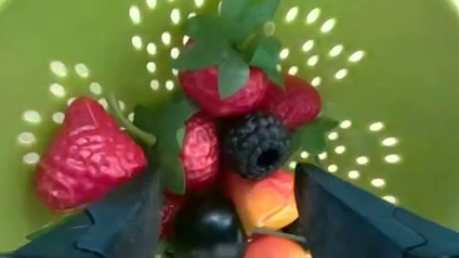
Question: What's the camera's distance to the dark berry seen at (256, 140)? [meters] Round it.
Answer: 0.11

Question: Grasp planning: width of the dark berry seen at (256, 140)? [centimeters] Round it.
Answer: 2

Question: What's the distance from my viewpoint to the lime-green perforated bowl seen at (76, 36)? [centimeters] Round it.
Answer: 9

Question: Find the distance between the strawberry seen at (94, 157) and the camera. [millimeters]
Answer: 97

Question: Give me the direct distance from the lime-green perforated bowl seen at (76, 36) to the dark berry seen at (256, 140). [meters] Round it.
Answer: 0.06

